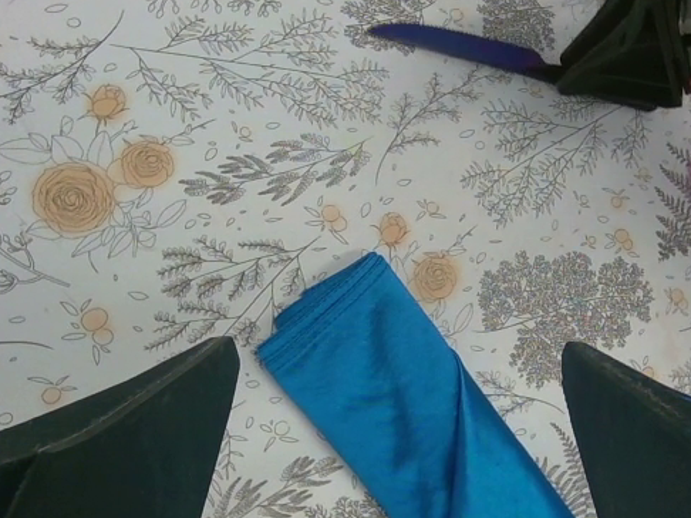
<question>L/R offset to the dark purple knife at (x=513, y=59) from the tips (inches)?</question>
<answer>3.0 in to the right</answer>
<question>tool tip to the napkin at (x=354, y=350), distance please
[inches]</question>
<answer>about 6.4 in</answer>
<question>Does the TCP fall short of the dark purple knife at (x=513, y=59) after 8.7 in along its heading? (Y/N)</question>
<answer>Y</answer>
